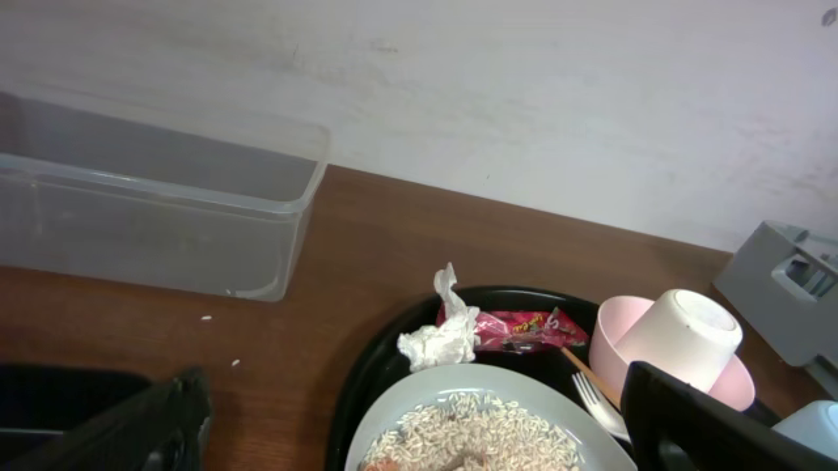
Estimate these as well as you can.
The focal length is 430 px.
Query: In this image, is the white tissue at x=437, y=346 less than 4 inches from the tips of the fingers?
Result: No.
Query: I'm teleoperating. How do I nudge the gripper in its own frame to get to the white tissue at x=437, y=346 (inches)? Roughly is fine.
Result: 1 inch right, 6 inches down and 7 inches forward.
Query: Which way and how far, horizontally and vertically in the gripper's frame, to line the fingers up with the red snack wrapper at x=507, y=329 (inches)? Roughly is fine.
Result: 3 inches right and 6 inches down.
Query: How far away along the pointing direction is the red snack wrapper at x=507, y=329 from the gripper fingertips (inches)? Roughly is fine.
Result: Approx. 9 inches.
